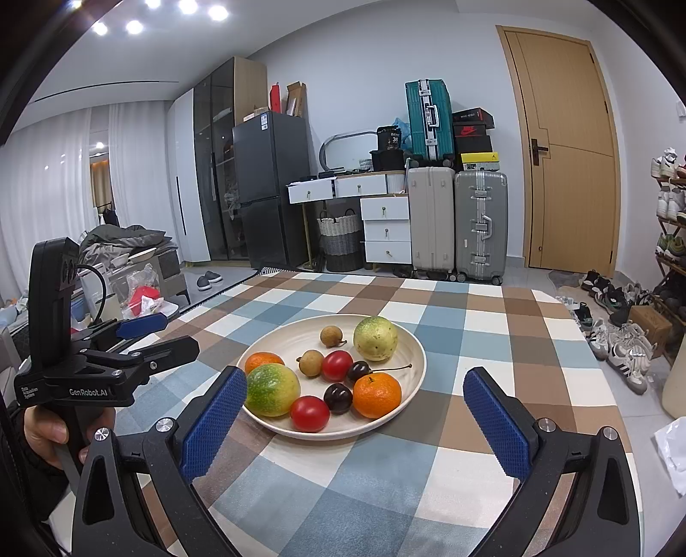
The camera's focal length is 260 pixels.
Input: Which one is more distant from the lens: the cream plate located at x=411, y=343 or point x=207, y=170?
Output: Point x=207, y=170
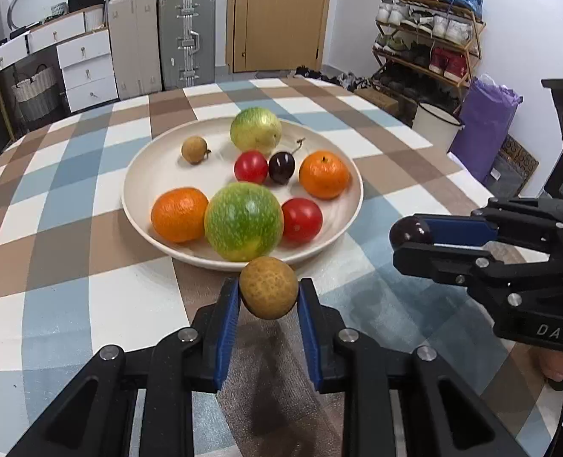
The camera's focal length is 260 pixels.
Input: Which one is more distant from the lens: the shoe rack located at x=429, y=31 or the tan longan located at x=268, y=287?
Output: The shoe rack
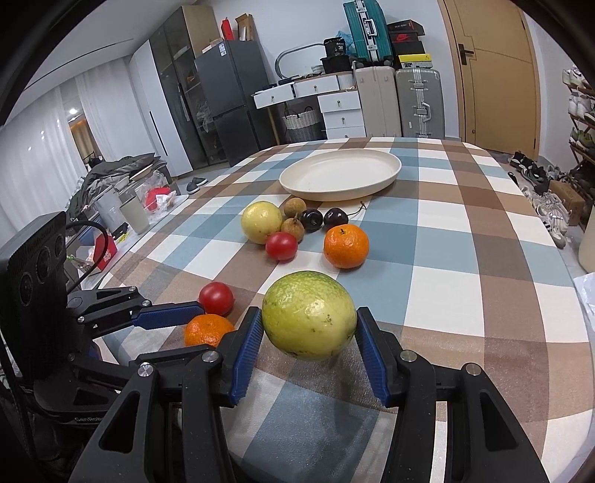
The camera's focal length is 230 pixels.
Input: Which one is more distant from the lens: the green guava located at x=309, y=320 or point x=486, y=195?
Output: Point x=486, y=195
